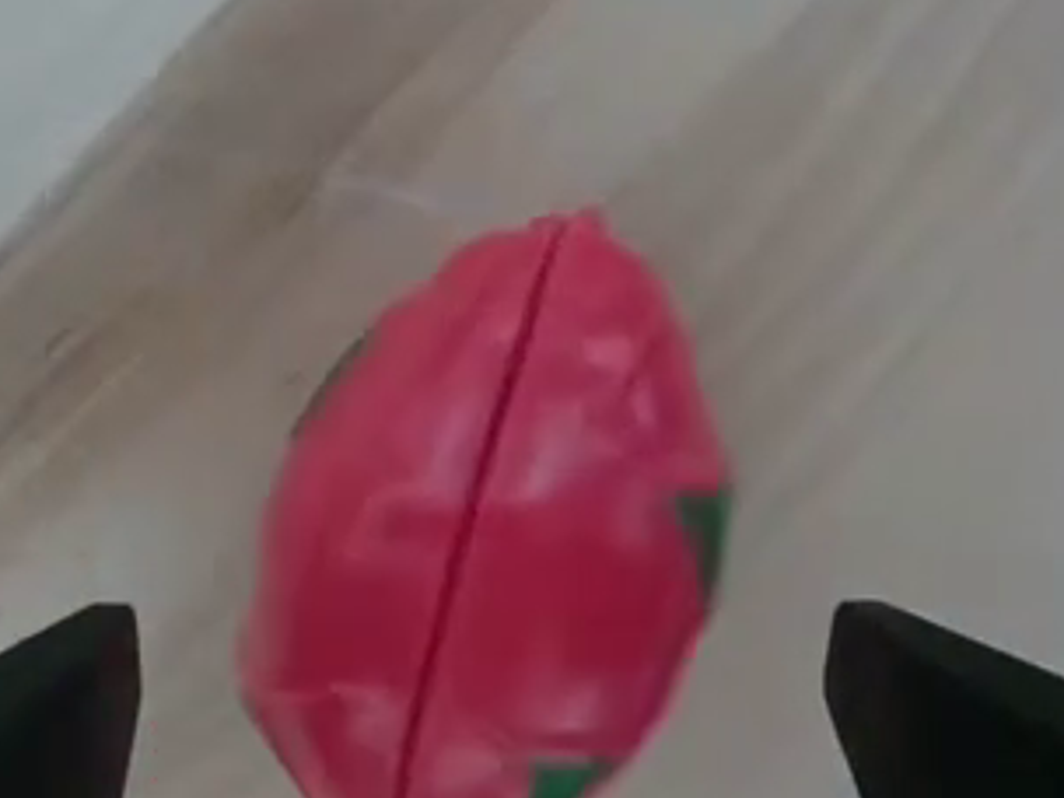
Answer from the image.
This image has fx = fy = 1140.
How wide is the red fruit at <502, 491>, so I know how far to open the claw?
Roughly 52 mm

